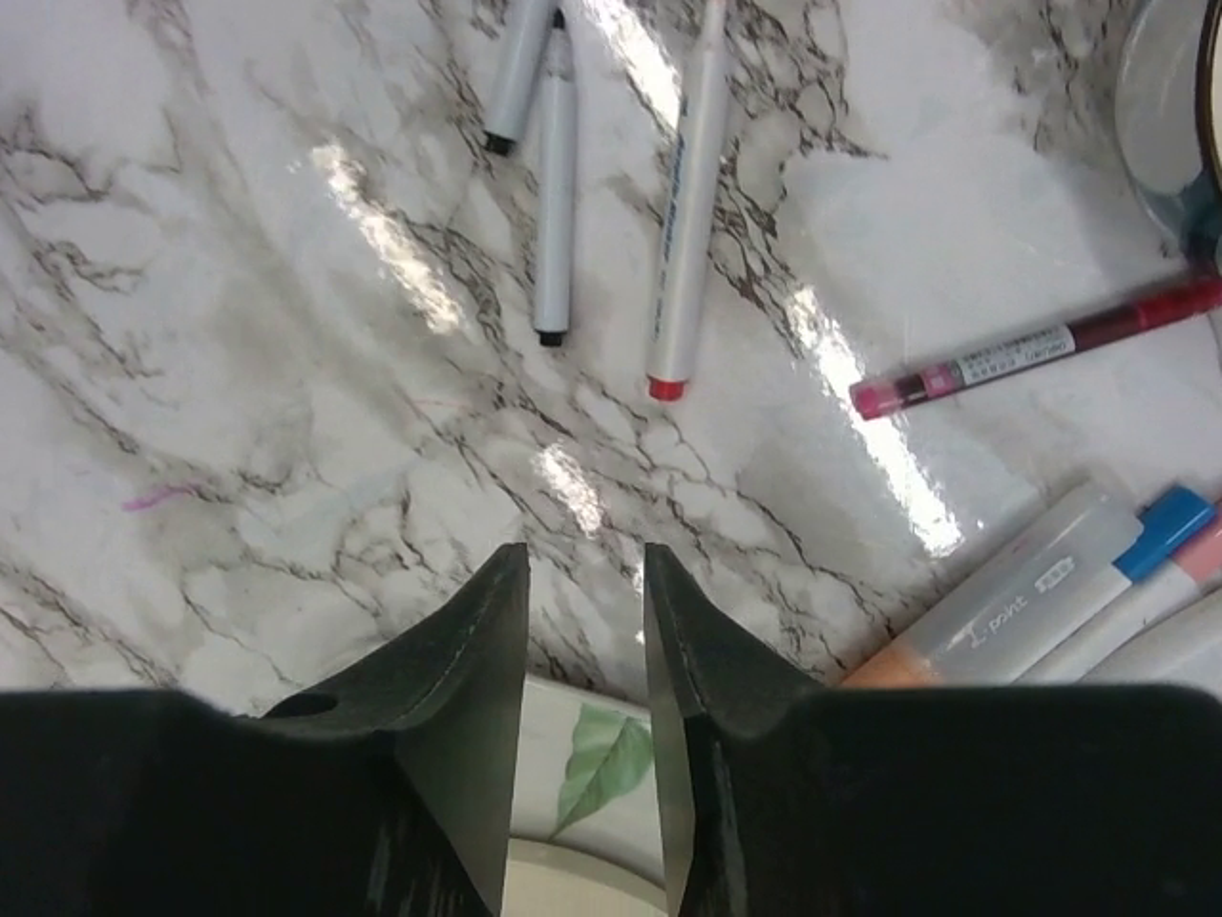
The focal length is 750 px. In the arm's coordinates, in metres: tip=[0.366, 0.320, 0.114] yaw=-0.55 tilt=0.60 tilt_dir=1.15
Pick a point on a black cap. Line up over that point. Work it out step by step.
Black cap: pixel (499, 144)
Spot straight below the gripper: (622, 446)
Error right in the image ≈ -0.033 m
Error up in the image ≈ 0.088 m
Image right, in the arm's axes = (cos(yaw), sin(yaw)) = (cos(-0.55), sin(-0.55)) = (0.853, -0.523)
Image up, in the arm's axes = (-sin(yaw), cos(yaw)) = (0.523, 0.853)
Move = error right × image right + error up × image up = -0.033 × (0.853, -0.523) + 0.088 × (0.523, 0.853) = (0.018, 0.092) m
New position = tip + move = (0.366, 0.320) + (0.018, 0.092) = (0.384, 0.412) m
Length of the move = √(0.018² + 0.092²) = 0.094 m
Lined up to begin with (within 0.02 m)? 0.094 ≥ 0.02, so no
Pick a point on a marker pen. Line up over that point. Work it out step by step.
Marker pen: pixel (707, 81)
Spot straight below the gripper: (622, 446)
Error right in the image ≈ 0.024 m
Error up in the image ≈ 0.101 m
Image right, in the arm's axes = (cos(yaw), sin(yaw)) = (cos(-0.55), sin(-0.55)) = (0.853, -0.523)
Image up, in the arm's axes = (-sin(yaw), cos(yaw)) = (0.523, 0.853)
Move = error right × image right + error up × image up = 0.024 × (0.853, -0.523) + 0.101 × (0.523, 0.853) = (0.073, 0.074) m
New position = tip + move = (0.366, 0.320) + (0.073, 0.074) = (0.439, 0.394) m
Length of the move = √(0.073² + 0.074²) = 0.104 m
Lined up to begin with (within 0.02 m)? 0.104 ≥ 0.02, so no
